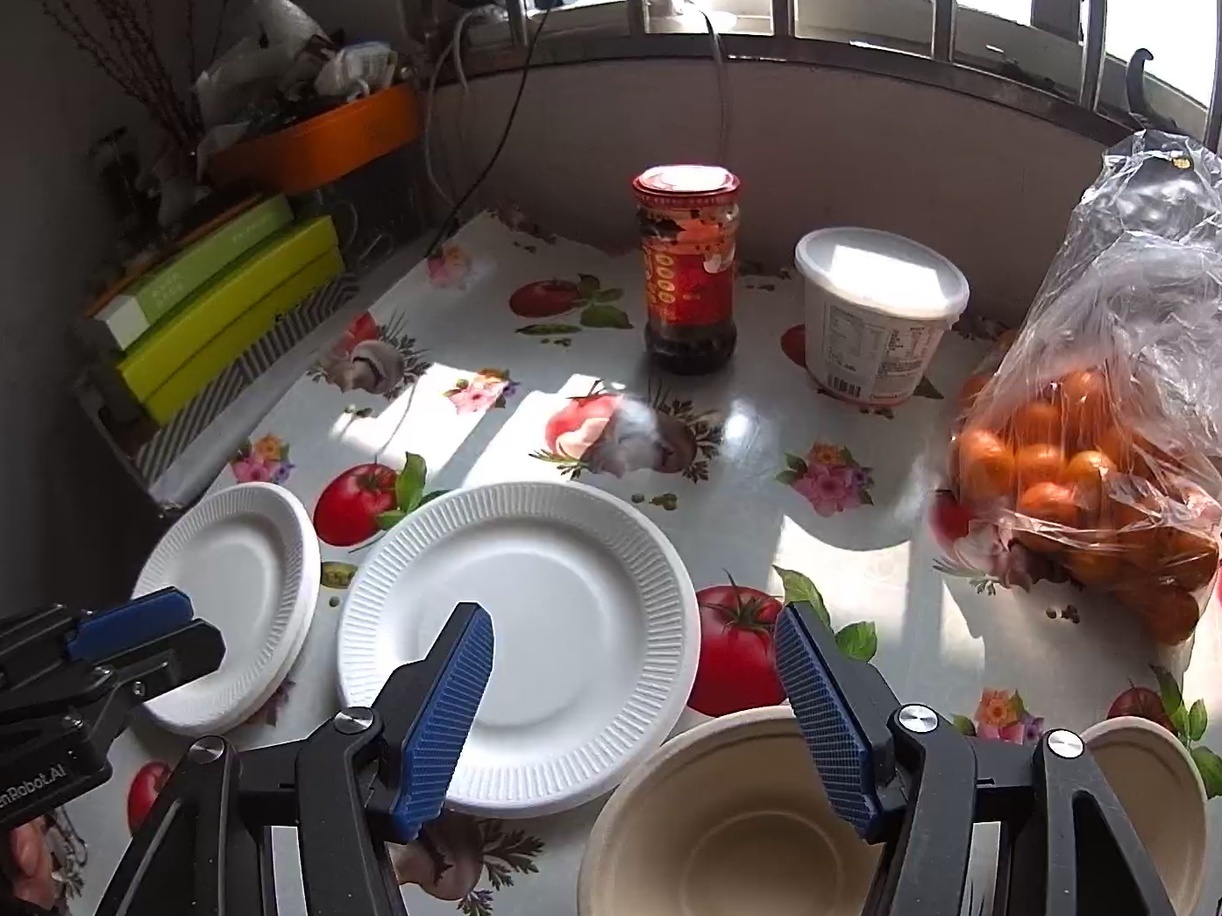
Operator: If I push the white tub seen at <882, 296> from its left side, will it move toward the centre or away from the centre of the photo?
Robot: away from the centre
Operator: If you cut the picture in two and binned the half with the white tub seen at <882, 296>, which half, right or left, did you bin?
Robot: right
